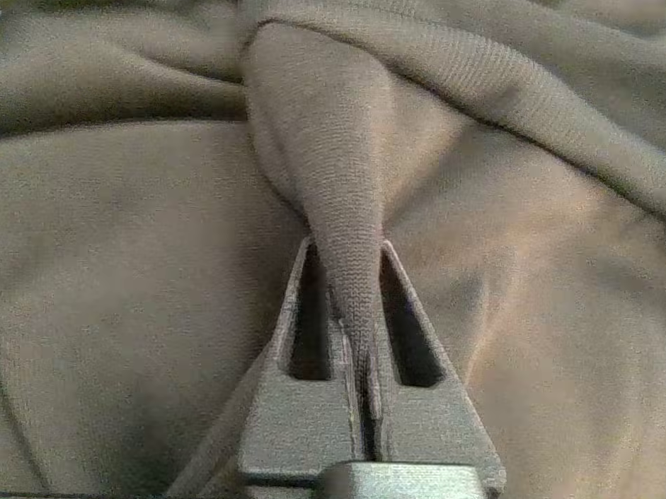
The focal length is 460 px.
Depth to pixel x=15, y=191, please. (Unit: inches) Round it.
6

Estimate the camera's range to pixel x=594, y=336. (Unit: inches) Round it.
8

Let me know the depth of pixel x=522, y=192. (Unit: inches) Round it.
8

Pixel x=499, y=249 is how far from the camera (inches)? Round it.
8

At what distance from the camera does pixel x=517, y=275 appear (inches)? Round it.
8

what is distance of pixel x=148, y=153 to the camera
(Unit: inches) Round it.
7

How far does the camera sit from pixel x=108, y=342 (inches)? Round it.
5

